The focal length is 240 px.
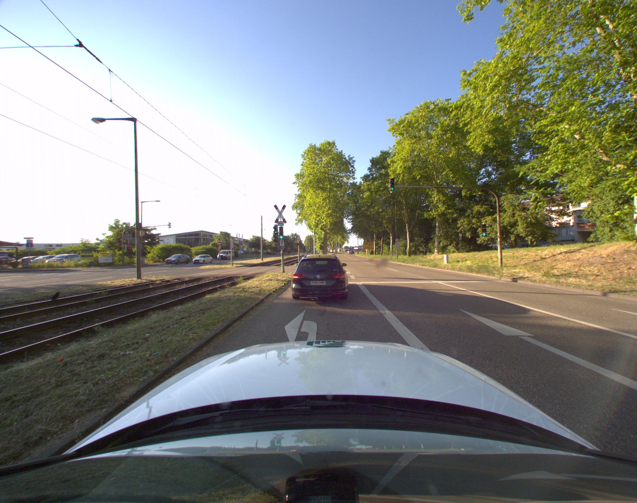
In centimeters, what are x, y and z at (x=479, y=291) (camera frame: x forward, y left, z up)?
(864, -569, -150)

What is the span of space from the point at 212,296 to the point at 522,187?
101 feet

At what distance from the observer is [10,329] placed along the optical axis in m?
5.35

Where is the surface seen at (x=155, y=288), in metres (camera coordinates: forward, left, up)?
(11.40, 8.01, -1.82)

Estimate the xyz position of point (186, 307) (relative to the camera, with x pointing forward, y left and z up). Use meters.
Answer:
(6.36, 3.63, -1.52)

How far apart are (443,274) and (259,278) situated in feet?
37.5

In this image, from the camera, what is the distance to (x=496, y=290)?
353 inches

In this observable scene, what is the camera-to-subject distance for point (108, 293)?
34.3 feet

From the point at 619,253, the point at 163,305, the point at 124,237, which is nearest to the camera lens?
the point at 163,305

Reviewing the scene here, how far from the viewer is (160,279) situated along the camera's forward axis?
15.1 m

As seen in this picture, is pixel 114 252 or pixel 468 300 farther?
pixel 114 252

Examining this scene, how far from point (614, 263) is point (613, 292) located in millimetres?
4839

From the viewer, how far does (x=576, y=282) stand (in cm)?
944

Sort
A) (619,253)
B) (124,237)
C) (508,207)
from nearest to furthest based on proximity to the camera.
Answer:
(619,253)
(508,207)
(124,237)

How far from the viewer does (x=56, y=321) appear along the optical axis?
221 inches

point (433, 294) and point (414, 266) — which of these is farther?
point (414, 266)

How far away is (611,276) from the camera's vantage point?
31.3 feet

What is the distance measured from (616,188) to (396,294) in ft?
50.9

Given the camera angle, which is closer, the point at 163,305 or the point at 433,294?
the point at 163,305

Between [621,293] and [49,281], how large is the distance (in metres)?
29.8

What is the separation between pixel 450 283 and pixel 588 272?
6094mm

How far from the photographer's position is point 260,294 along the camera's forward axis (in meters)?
8.05

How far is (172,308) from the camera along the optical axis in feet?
22.6
